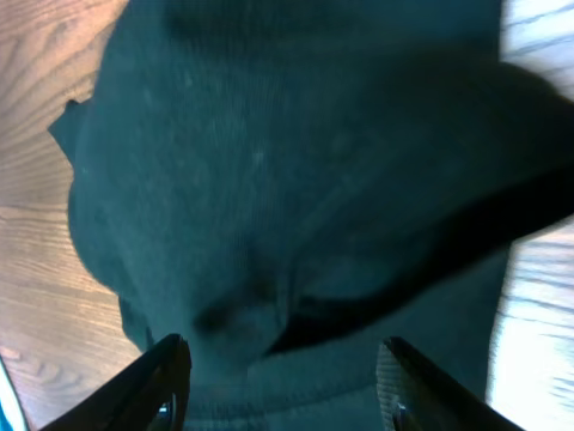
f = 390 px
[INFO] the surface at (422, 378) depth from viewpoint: 7.0 centimeters
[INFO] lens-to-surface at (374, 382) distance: 20.1 centimeters
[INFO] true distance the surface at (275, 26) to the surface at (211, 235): 10.8 centimeters
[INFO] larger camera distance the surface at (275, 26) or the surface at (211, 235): the surface at (211, 235)
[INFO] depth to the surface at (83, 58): 24.0 centimeters
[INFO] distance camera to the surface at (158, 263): 23.1 centimeters
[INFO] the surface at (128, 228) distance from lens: 23.4 centimeters
